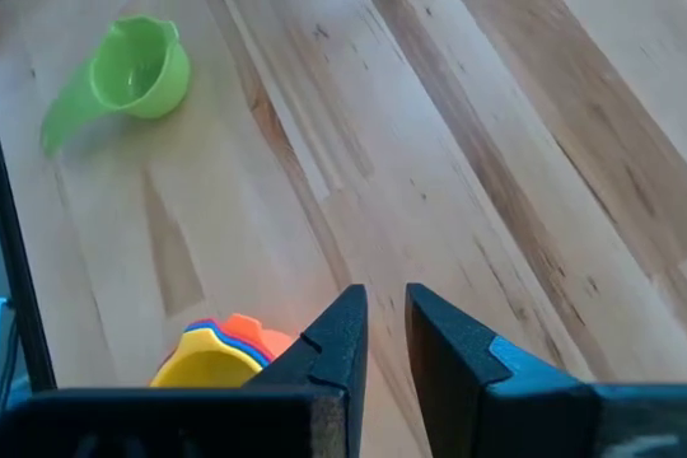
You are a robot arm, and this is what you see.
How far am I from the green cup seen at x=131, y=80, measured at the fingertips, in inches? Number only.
11.3
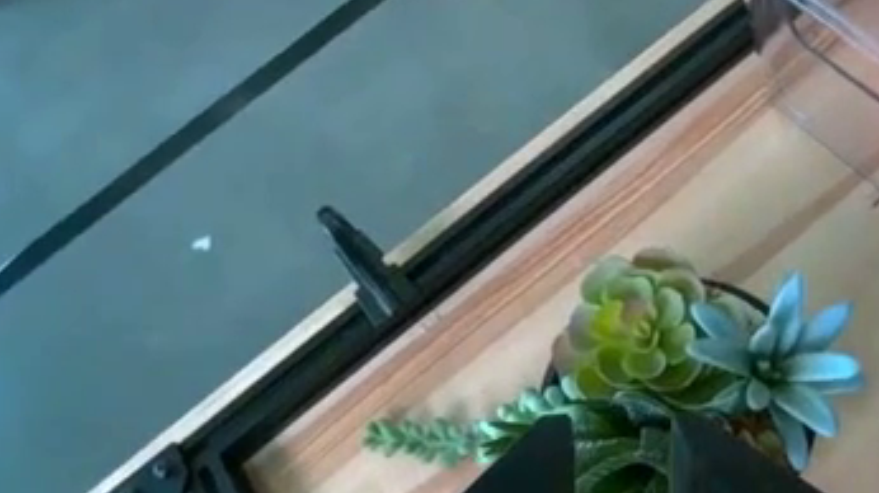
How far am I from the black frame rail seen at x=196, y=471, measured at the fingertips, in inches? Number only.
13.2
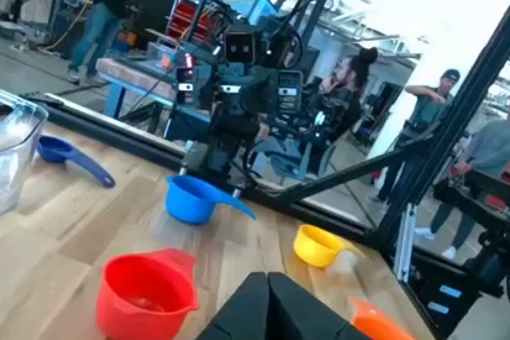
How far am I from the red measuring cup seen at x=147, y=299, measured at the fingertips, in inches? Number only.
10.8
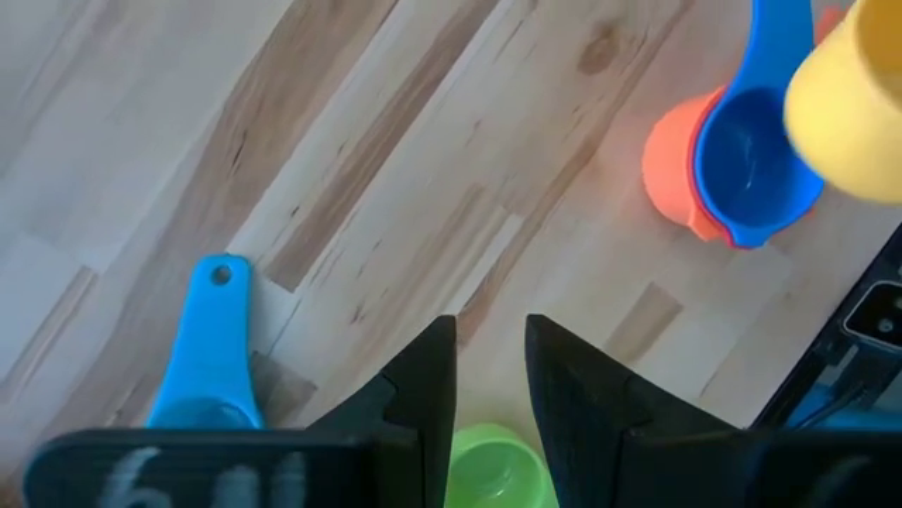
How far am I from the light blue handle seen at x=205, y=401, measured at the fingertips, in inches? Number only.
7.8
